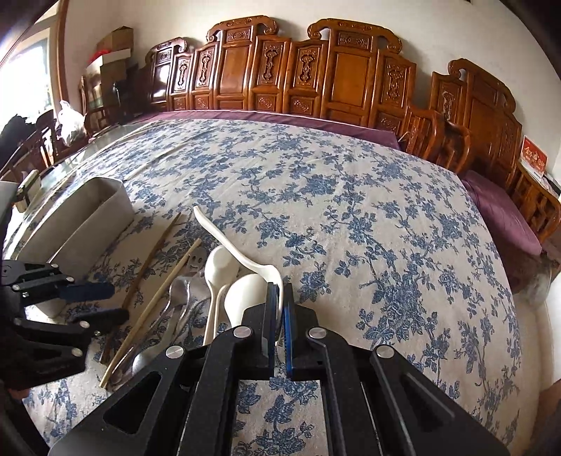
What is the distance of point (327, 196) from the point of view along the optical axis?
305 mm

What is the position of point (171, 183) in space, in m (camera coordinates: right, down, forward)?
(-0.179, -0.088, 0.322)

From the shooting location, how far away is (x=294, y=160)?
383 millimetres

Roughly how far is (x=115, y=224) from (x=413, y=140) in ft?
3.197

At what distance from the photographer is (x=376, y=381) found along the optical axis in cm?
5.7

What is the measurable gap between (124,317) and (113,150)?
1.994 ft

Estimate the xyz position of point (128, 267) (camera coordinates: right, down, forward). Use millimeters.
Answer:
(-172, 35, 203)

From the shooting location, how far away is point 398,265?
0.219 metres

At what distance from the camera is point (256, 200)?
0.291m

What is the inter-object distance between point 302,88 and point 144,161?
983mm

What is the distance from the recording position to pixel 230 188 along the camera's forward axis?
31.1 cm

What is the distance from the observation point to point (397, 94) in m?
0.827

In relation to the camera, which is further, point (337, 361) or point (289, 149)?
point (289, 149)

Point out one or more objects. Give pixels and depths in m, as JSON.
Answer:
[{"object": "carved chairs", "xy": [351, 70], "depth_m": 0.850}]

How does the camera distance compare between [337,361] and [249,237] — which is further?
[249,237]

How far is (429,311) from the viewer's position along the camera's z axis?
17.6 cm

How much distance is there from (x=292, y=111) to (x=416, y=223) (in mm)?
1074

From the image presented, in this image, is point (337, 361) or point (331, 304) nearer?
point (337, 361)
